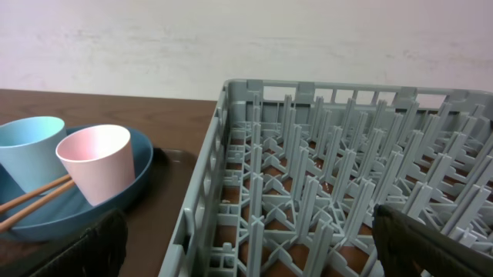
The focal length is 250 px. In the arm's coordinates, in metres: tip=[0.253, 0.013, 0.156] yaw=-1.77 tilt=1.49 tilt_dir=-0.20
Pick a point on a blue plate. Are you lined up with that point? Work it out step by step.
Blue plate: pixel (71, 203)
Going straight down, the gripper lands: below the image
Error right in the image: about -0.218 m
Error up in the image: about 0.164 m
Image right, in the arm's axes = (cos(yaw), sin(yaw)) = (cos(-1.77), sin(-1.77)) = (-0.198, -0.980)
Image up, in the arm's axes = (-sin(yaw), cos(yaw)) = (0.980, -0.198)
Move = error right * image right + error up * image up = -0.218 * (-0.198, -0.980) + 0.164 * (0.980, -0.198) = (0.204, 0.181) m
Goal = tip + move = (0.253, 0.013) + (0.204, 0.181) = (0.457, 0.194) m
Distance to move = sqrt(0.204^2 + 0.181^2) = 0.273 m
Lined up (within 0.02 m)? 0.273 >= 0.02, so no
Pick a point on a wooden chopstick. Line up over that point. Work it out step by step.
Wooden chopstick: pixel (62, 188)
Going straight down, the gripper lands: below the image
Error right in the image: about -0.211 m
Error up in the image: about 0.155 m
Image right, in the arm's axes = (cos(yaw), sin(yaw)) = (cos(-1.77), sin(-1.77)) = (-0.198, -0.980)
Image up, in the arm's axes = (-sin(yaw), cos(yaw)) = (0.980, -0.198)
Move = error right * image right + error up * image up = -0.211 * (-0.198, -0.980) + 0.155 * (0.980, -0.198) = (0.194, 0.176) m
Goal = tip + move = (0.253, 0.013) + (0.194, 0.176) = (0.447, 0.189) m
Distance to move = sqrt(0.194^2 + 0.176^2) = 0.262 m
Lined up before moving (within 0.02 m)? 0.262 >= 0.02, so no
